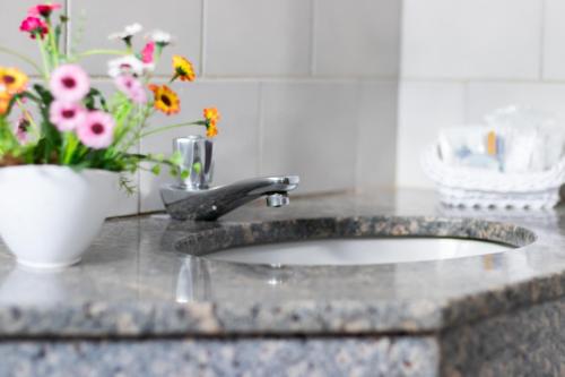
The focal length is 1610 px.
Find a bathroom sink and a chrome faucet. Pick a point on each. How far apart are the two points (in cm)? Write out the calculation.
Bathroom sink: pixel (359, 250), depth ~ 185.8 cm
Chrome faucet: pixel (216, 197), depth ~ 174.8 cm
Gap in the image plane ~ 17.3 cm
Depth gap = 185.8 - 174.8 = 11.0 cm
Total distance = sqrt(gap in the image plane**2 + depth gap**2) = sqrt(17.3**2 + 11.0**2) = 20.5 cm
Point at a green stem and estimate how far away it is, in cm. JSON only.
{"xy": [171, 127], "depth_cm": 154.9}
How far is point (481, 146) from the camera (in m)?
2.02
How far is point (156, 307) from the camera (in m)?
1.37
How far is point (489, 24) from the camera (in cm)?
212.4
